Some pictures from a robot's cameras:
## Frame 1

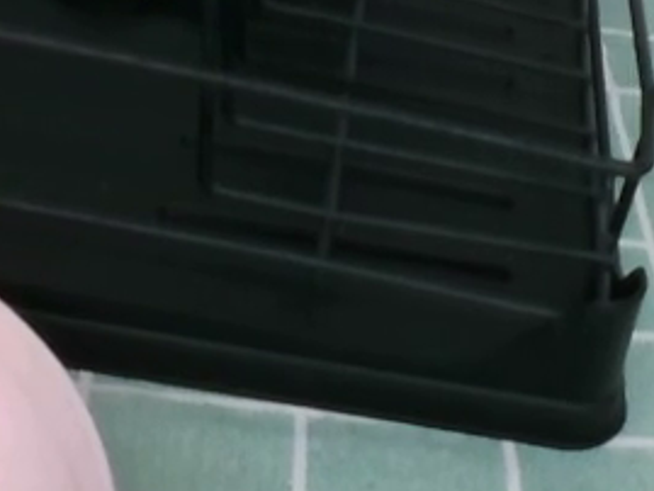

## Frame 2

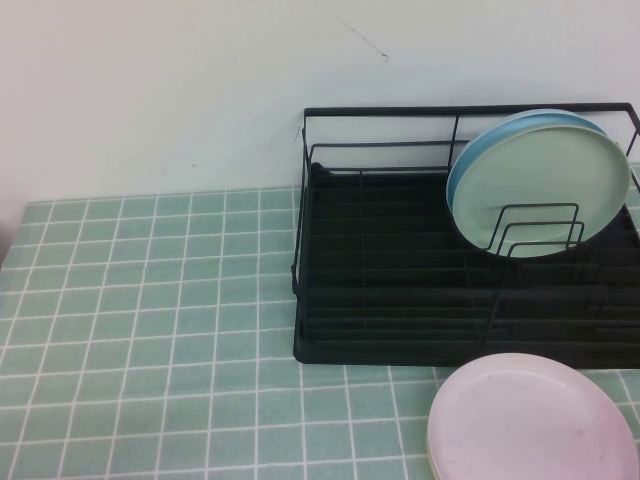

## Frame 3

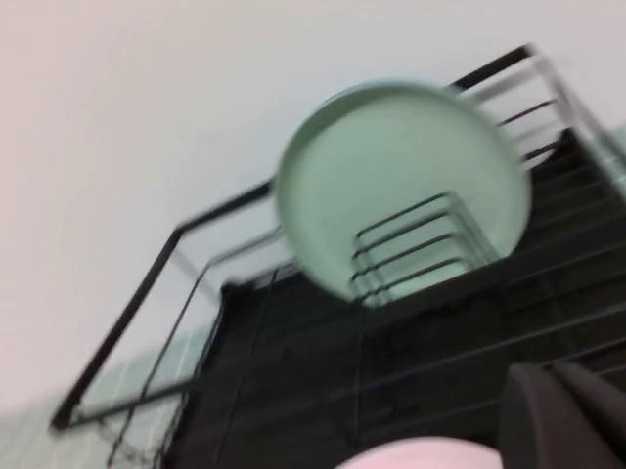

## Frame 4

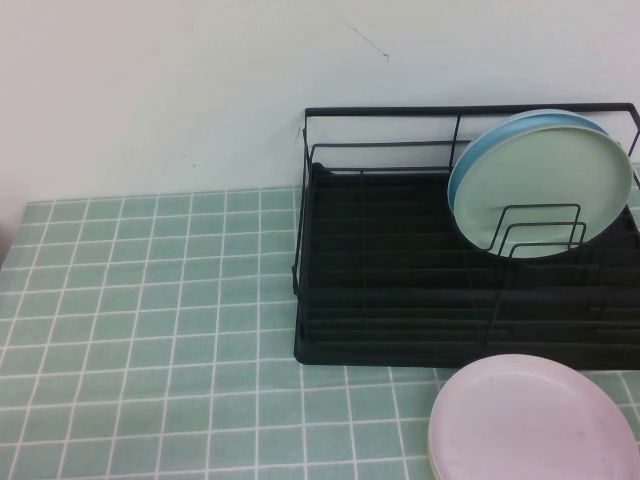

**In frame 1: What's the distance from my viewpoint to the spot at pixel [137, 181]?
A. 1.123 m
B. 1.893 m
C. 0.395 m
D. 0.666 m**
C

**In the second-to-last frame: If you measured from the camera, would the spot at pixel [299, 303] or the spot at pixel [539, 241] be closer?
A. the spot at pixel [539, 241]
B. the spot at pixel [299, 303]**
A

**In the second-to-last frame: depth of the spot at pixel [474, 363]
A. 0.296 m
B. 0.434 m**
B

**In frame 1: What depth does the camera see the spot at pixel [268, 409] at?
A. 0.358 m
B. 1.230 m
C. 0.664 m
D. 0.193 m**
A

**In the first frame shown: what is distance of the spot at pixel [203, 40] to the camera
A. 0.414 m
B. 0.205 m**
A

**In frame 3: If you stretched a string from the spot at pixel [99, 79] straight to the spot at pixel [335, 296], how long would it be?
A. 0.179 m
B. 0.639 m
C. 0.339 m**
C

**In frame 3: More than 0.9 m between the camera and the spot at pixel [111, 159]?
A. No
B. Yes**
A

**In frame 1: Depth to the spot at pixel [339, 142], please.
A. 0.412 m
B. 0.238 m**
A

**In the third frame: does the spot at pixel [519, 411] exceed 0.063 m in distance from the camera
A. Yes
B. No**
A

